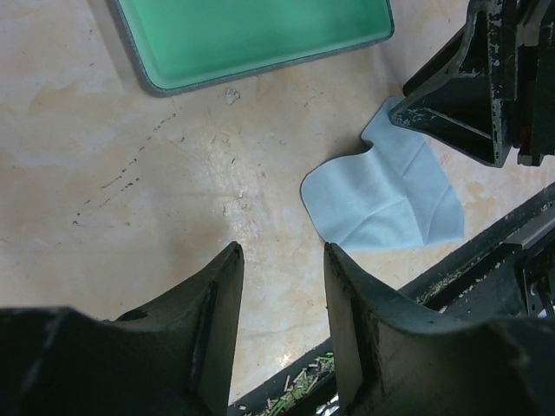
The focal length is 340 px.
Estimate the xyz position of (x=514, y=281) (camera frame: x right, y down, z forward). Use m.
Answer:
(0.243, 0.076, 0.349)

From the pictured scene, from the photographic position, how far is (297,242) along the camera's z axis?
0.209 m

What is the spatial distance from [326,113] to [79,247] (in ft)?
0.507

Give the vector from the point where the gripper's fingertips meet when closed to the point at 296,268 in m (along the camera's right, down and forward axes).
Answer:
(0.008, 0.018, 0.060)

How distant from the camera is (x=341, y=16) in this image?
211 mm

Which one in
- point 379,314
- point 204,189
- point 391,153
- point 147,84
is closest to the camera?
point 379,314

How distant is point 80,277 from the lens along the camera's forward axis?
14.9 centimetres

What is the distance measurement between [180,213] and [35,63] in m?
0.086

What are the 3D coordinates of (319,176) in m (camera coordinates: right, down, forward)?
(0.024, -0.020, 0.213)

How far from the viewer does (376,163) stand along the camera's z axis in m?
0.226

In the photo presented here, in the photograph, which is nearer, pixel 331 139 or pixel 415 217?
pixel 331 139

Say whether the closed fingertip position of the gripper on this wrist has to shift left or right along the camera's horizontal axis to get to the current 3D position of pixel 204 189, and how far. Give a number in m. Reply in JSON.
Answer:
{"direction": "left", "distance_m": 0.041}

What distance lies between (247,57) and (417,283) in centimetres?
22.6

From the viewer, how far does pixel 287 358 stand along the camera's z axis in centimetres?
21.1

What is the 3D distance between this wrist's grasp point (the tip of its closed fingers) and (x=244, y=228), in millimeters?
46

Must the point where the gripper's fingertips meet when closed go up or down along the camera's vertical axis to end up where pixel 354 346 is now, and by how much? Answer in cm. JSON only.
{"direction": "down", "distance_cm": 1.8}

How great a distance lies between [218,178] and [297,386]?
0.522ft

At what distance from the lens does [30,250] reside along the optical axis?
0.457 ft

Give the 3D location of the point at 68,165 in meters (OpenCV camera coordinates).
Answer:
(-0.092, -0.019, 0.144)

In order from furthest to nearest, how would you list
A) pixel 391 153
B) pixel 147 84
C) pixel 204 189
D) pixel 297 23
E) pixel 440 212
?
pixel 440 212 > pixel 391 153 > pixel 297 23 > pixel 204 189 > pixel 147 84

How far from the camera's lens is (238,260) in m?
0.138

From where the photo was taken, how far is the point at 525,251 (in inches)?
14.00

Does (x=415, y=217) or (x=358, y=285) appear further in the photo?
(x=415, y=217)

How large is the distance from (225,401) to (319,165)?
0.143 m

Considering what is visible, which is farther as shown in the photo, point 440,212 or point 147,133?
point 440,212

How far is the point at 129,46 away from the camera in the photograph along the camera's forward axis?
0.501ft
